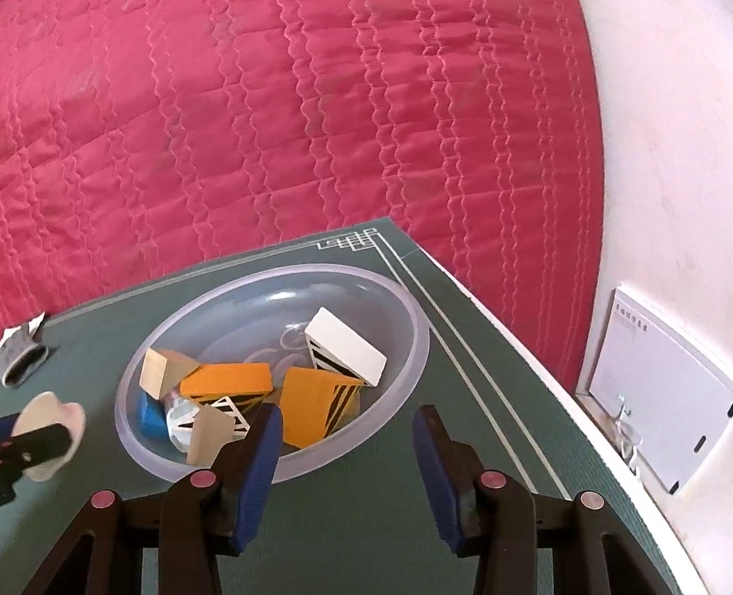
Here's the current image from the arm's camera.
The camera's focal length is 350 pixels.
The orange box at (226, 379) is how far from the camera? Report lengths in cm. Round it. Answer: 20 centimeters
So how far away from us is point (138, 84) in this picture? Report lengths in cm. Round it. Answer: 35 centimeters
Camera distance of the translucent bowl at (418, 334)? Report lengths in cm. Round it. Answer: 21 centimeters
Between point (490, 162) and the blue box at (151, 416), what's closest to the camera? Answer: the blue box at (151, 416)
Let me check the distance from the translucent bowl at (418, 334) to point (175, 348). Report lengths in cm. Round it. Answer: 20 centimeters
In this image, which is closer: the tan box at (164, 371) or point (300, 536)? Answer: point (300, 536)
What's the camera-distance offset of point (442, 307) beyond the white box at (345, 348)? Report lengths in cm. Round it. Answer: 7 centimeters
